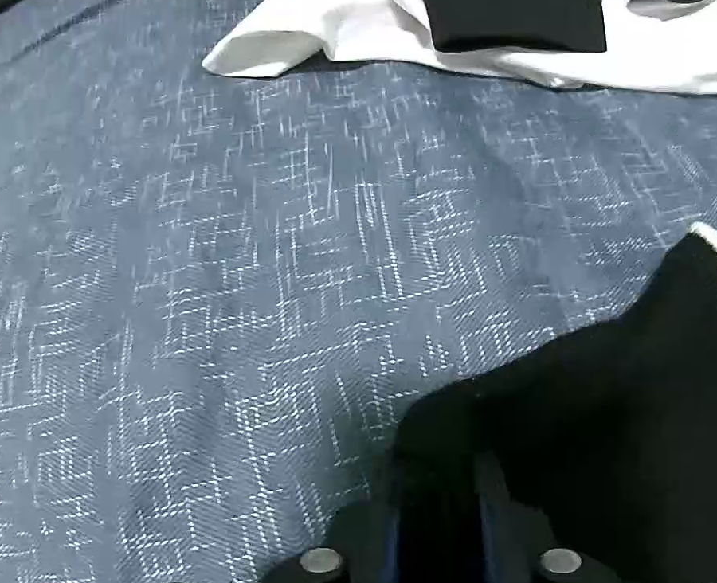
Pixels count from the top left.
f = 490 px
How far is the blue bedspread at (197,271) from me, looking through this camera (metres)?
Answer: The depth is 0.157m.
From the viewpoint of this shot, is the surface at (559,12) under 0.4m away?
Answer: Yes.
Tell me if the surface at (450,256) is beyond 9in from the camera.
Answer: No.
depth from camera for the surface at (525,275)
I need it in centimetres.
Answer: Its depth is about 14.9cm.
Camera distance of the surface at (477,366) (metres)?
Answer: The surface at (477,366) sits about 0.133m away.
